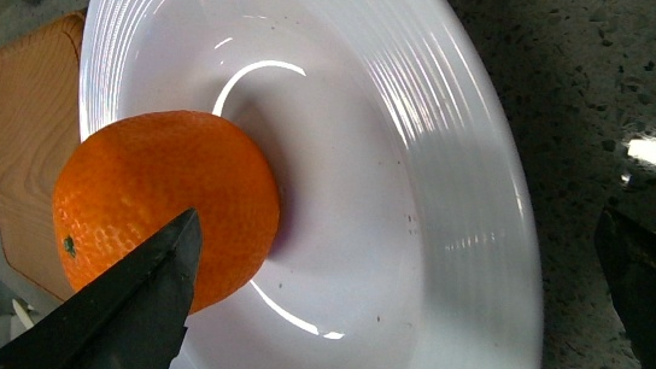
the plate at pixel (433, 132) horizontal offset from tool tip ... right by 11 millimetres
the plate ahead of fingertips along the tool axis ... 13 millimetres
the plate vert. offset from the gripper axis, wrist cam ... up by 14 millimetres
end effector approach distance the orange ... 37 millimetres
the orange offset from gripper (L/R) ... left by 62 millimetres
